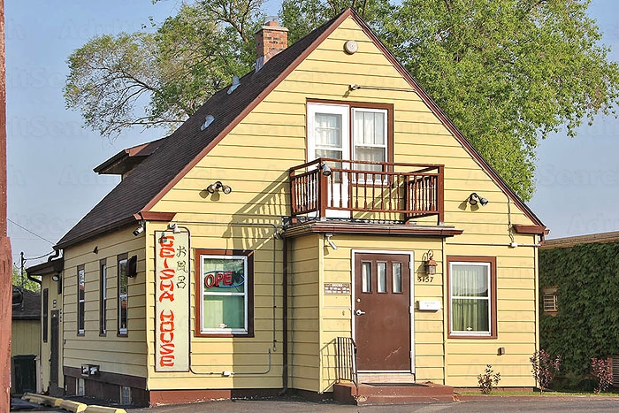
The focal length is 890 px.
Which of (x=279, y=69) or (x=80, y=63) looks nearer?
(x=279, y=69)

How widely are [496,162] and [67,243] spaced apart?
14319 mm

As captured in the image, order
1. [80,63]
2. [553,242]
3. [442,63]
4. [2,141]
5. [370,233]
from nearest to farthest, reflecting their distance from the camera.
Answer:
1. [2,141]
2. [370,233]
3. [553,242]
4. [442,63]
5. [80,63]

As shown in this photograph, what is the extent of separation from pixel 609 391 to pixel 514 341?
3.73 metres

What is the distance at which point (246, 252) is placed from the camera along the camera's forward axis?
17.6m

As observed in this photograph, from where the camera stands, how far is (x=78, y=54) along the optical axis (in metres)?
38.8

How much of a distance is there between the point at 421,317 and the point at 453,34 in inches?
630

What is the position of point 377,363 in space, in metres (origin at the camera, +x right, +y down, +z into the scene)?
(1.28, 2.95, 16.78)

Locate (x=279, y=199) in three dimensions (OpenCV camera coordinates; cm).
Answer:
(-60, -14, 1791)

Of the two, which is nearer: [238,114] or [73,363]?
[238,114]

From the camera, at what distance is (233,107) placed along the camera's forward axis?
1948 cm

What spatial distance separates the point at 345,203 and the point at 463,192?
2919mm

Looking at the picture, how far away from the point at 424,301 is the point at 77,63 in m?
26.5

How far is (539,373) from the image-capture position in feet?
61.4

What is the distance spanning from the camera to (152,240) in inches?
664

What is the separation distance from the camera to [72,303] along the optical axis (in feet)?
77.0

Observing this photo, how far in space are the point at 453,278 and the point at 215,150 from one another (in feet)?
18.9

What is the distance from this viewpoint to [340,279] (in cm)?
1662

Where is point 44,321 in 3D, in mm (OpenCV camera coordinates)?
(-8361, 3629, 28094)

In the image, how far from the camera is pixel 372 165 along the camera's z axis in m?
18.4

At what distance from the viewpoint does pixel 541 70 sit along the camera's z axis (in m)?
29.6

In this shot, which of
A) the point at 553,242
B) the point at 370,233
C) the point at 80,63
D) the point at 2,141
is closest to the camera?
the point at 2,141
